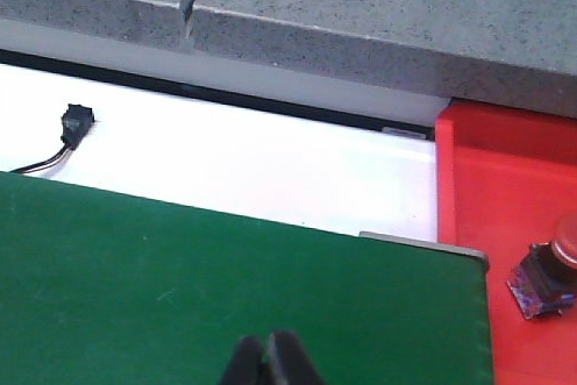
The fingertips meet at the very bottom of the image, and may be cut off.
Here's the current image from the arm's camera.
1. If the hand keeps moving straight where it points, how far until the fingertips are level with the red tray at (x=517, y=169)? A rough figure will do. Write numbers in words.
thirty-seven centimetres
2. Can you see if the red tray is left of the fingertips?
no
